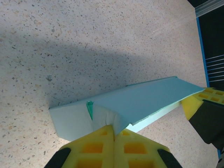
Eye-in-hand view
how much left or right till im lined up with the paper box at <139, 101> Looks like 0.02 meters to the right.
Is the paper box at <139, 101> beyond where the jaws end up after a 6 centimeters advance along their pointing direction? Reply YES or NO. NO
